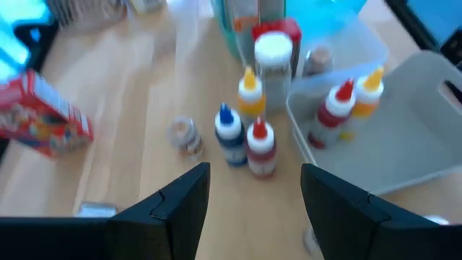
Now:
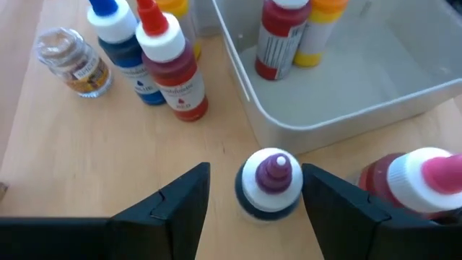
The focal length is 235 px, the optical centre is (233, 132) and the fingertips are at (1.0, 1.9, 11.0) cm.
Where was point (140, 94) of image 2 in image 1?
[229, 161]
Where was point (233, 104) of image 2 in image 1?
[293, 169]
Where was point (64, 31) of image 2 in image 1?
[184, 120]
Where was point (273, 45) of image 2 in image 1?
[325, 132]
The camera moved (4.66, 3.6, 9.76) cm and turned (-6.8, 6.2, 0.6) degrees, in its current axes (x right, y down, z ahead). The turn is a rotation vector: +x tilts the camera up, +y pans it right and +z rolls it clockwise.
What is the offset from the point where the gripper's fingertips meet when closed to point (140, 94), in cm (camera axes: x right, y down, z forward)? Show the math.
Match in image 1: (229, 161)
Lens distortion: small
With the camera's turn undone = (229, 161) rotated by (6.8, -6.2, -0.6) degrees = (204, 133)
Disparity in x = 204 − 140 = 64 px
Pixels from centre = 204 − 233 = -29 px
Depth = (focal length × move right − pixels from centre × move ahead) / disparity = (235 × 4.66 − (-29) × 9.76) / 64 = (1095.1 − (-283.04)) / 64 = 1378.14 / 64 = 21.5 cm
Right of the camera = (x − centre x) × depth / focal length = (140 − 233) × 21.5 / 235 = -8.5 cm
Down from the camera = (y − centre y) × depth / focal length = (94 − 132) × 21.5 / 235 = -3.5 cm
Offset = (right, down, depth) − fingertips = (-8.5, -3.5, 21.5) − (1.0, 1.9, 11.0) = (-9.5, -5.4, 10.5) cm
Between the fingers? no
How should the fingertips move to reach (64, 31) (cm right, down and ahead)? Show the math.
Match in image 1: (184, 120)
Lens distortion: small
With the camera's turn undone = (184, 120) rotated by (6.8, -6.2, -0.6) degrees = (156, 92)
Disparity in x = 156 − 64 = 92 px
Pixels from centre = 156 − 233 = -77 px
Depth = (focal length × move right − pixels from centre × move ahead) / disparity = (235 × 4.66 − (-77) × 9.76) / 92 = (1095.1 − (-751.52)) / 92 = 1846.62 / 92 = 20.1 cm
Right of the camera ≈ -14.7 cm
Down from the camera ≈ -8.8 cm
Offset = (right, down, depth) − fingertips = (-14.7, -8.8, 20.1) − (1.0, 1.9, 11.0) = (-15.7, -10.7, 9.1) cm
Between the fingers? no
